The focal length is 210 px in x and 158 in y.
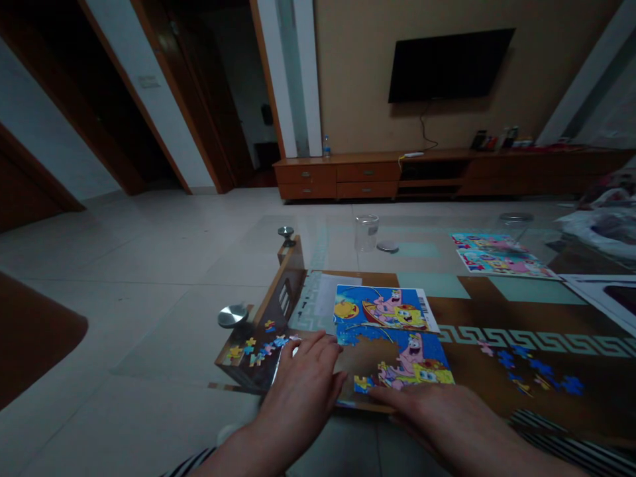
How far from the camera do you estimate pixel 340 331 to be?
1.084ft

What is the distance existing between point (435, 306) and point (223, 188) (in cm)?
243.9

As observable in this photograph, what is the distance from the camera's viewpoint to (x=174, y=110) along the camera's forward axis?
163.8cm

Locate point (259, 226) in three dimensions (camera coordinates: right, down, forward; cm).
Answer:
(-43.4, -12.2, 152.7)

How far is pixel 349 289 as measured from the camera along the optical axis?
0.41 metres

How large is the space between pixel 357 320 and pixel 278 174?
5.138 feet

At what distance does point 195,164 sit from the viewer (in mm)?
1980

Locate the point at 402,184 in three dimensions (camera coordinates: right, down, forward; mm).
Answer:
(640, -544, 1555)

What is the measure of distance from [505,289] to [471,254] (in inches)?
5.08

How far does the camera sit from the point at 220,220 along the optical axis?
1.68m

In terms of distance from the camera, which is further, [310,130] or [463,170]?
[310,130]

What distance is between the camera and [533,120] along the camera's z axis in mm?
1481

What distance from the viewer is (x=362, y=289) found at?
0.41 metres

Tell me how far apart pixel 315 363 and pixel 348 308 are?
5.65 inches

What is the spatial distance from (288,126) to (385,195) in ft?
3.57

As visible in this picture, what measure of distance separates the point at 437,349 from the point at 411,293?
4.67 inches

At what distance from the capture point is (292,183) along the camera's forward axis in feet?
5.38

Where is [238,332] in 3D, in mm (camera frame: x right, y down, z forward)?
(-162, 253, 426)

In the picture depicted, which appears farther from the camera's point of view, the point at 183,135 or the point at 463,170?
the point at 183,135

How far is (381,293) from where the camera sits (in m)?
0.40
